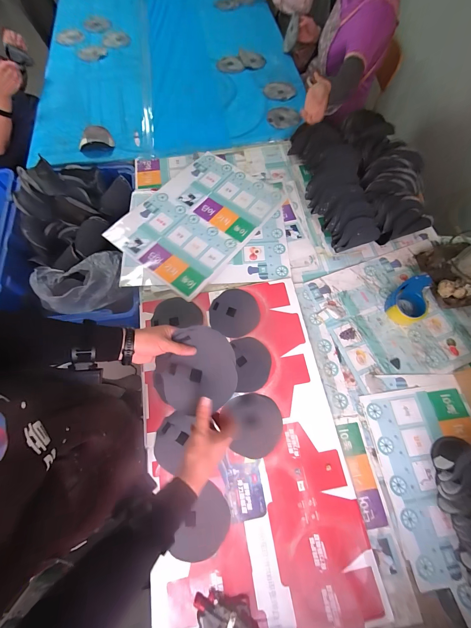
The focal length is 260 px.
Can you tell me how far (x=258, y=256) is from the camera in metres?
0.859

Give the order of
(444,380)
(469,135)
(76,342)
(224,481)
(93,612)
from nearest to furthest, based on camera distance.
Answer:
(93,612) < (76,342) < (224,481) < (444,380) < (469,135)

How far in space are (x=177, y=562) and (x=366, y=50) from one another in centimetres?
199.0

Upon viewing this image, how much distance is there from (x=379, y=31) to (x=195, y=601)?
2.049 meters

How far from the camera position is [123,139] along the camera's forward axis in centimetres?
111.0

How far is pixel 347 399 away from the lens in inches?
27.43

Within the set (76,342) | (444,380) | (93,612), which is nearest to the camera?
(93,612)

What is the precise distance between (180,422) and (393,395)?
0.564 metres

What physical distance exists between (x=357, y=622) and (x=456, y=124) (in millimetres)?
2360

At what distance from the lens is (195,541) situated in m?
0.566

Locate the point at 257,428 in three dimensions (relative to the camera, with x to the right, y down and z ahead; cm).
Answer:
(5.5, 28.9, 66.1)

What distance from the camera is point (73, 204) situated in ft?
3.091

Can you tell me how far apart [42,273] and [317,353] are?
0.966 metres

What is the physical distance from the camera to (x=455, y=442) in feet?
2.152

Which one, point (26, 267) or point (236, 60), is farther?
point (236, 60)

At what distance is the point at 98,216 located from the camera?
0.944 metres

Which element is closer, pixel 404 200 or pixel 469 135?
pixel 404 200

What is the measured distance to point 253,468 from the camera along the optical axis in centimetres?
62.1

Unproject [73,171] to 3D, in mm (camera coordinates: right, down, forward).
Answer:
(-610, -538, 982)

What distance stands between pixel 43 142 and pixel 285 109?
108.2 centimetres

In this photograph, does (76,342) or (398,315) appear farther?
(398,315)

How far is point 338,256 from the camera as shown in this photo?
87.8 cm

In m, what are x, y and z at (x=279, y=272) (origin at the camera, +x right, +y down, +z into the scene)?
(0.139, -0.133, 0.834)
